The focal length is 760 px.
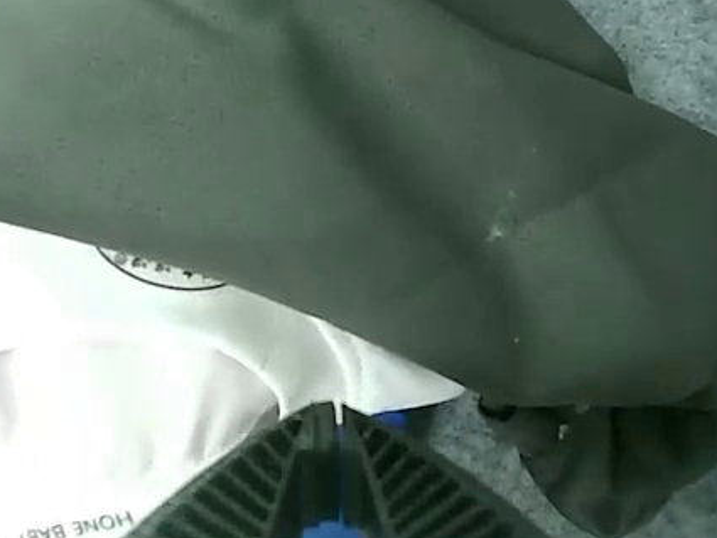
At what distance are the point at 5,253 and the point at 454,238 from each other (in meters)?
0.088

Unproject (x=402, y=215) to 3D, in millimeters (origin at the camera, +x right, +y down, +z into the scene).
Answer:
(9, -11, 152)

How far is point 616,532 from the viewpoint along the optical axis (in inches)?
7.94

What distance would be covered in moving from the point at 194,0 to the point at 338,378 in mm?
84

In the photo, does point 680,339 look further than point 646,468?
No

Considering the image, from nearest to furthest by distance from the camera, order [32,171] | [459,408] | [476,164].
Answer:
[32,171] → [476,164] → [459,408]

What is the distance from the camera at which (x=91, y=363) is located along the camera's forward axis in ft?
0.500

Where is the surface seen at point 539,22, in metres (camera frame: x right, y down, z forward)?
(0.044, -0.060, 0.186)

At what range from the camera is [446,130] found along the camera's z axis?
0.519 ft

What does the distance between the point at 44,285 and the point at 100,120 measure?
1.36 inches

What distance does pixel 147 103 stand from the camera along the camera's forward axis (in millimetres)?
140

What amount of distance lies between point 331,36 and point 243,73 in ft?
0.068

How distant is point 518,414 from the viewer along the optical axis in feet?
0.669

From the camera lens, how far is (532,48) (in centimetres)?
18.3

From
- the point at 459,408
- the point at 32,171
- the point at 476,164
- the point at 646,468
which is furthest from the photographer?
the point at 459,408

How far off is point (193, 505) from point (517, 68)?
0.115 m

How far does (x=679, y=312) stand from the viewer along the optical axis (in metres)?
0.168

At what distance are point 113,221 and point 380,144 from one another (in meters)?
0.053

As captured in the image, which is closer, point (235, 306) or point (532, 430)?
point (235, 306)

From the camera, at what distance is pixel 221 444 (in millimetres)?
159

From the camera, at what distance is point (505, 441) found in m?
0.217

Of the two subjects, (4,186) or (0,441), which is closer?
(4,186)

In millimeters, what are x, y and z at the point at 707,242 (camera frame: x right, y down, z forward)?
(81, -6, 176)
